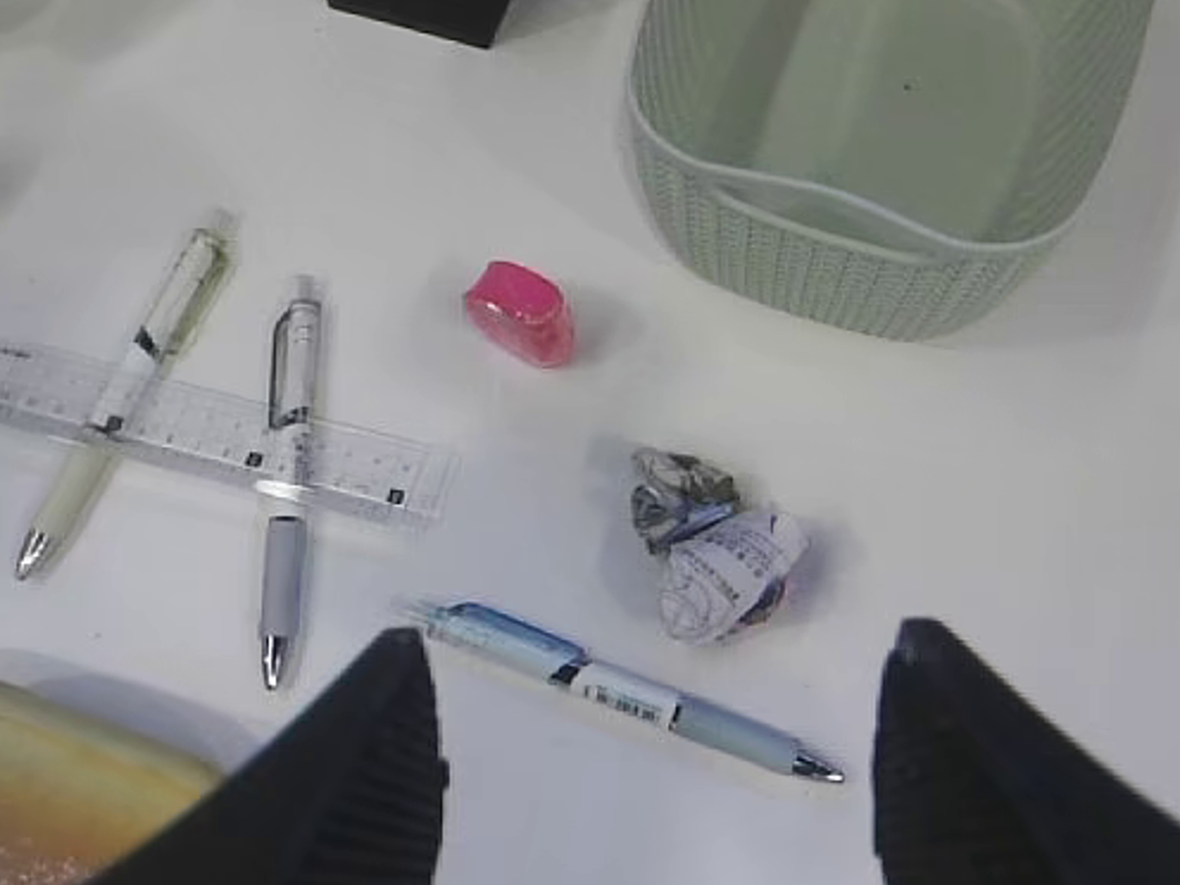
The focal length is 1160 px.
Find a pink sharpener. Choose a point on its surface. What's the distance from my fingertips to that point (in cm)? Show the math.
Where the fingertips would meet: at (650, 657), depth ~ 12.1 cm
Pink sharpener: at (517, 308), depth ~ 39.2 cm
Forward = object depth - fingertip depth = 39.2 - 12.1 = 27.1 cm
Right of the fingertips ~ -4.7 cm
Down from the fingertips ~ -6.1 cm
Distance = sqrt(forward**2 + right**2 + down**2) = sqrt(27.1**2 + (-4.7)**2 + (-6.1)**2) = 28.2 cm
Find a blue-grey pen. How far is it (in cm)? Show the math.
Pixel: (479, 629)
Edges: (412, 604), (844, 775)
Span in the image = sqrt((844 - 412)**2 + (775 - 604)**2) = 465 px
Actual span ~ 14.8 cm
Distance = focal length * actual span / span in the image = 1160 * 14.8 / 465 = 36.9 cm
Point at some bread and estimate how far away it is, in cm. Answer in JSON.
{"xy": [24, 791], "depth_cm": 30.6}
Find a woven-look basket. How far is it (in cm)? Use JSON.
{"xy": [881, 74], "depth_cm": 47.3}
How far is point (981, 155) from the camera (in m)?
0.458
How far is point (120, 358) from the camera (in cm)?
42.1
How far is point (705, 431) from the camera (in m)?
0.412
